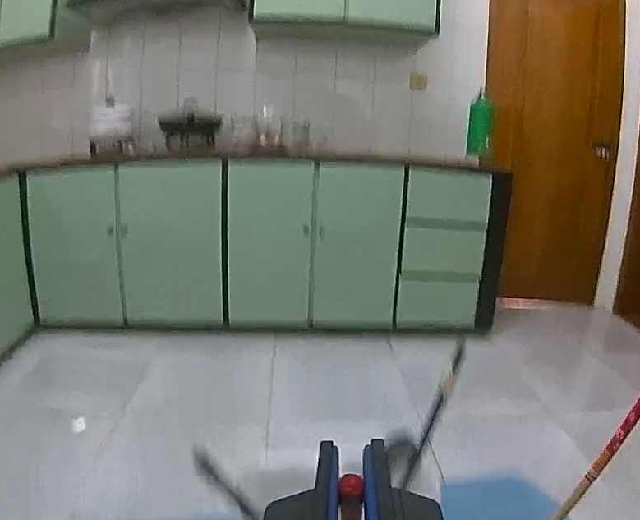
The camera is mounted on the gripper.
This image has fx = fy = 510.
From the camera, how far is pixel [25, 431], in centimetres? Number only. 134.8
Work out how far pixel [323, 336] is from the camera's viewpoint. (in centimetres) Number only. 218.0
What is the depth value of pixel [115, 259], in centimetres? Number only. 205.0
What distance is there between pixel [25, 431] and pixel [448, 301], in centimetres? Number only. 175.3
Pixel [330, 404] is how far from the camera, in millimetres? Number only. 1628
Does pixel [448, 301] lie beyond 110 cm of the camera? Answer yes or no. Yes.
